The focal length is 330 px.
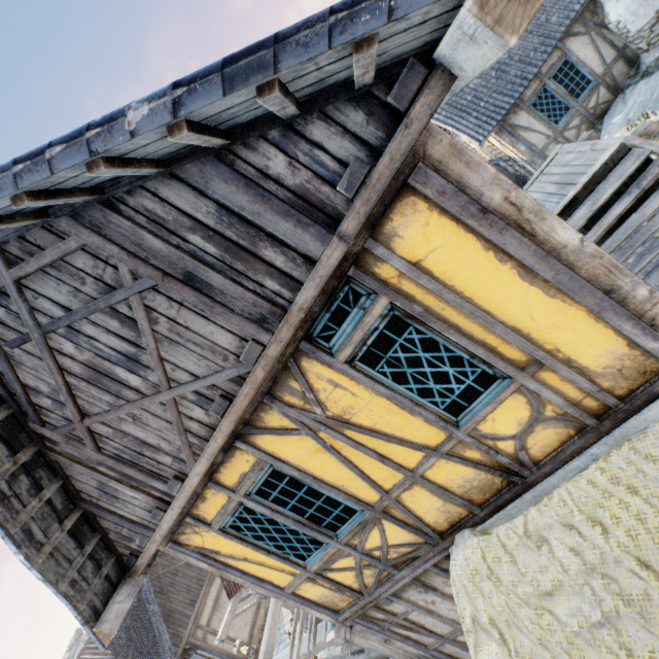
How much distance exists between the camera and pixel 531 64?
10.4 m

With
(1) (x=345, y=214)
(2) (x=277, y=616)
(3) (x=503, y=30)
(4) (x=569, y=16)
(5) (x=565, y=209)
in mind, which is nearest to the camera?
(3) (x=503, y=30)

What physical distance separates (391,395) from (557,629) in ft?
6.79

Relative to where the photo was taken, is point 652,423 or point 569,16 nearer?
point 652,423

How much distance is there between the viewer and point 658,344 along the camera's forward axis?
264 cm

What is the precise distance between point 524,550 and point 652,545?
995 millimetres

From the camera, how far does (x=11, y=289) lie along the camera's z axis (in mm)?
2662

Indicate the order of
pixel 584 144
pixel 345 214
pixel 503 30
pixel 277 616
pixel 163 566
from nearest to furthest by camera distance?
pixel 503 30 < pixel 345 214 < pixel 584 144 < pixel 277 616 < pixel 163 566

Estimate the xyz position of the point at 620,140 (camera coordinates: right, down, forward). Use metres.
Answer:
(4.30, -2.79, 4.87)

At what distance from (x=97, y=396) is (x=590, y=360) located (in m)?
4.44

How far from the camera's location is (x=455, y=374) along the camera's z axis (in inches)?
117

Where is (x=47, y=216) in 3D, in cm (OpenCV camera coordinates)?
(-200, -80, 234)

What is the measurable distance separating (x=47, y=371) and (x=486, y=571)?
15.0ft

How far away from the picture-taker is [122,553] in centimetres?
426

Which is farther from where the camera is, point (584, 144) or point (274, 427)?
point (584, 144)

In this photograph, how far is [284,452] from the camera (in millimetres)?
3574

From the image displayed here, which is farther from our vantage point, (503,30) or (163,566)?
(163,566)

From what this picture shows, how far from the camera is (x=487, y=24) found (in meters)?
1.26

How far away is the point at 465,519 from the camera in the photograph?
375cm

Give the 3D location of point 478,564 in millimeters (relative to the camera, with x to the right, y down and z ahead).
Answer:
(1493, 2361, 3307)

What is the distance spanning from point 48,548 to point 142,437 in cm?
160

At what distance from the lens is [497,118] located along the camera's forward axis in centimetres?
1098

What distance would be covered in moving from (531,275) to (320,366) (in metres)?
1.87
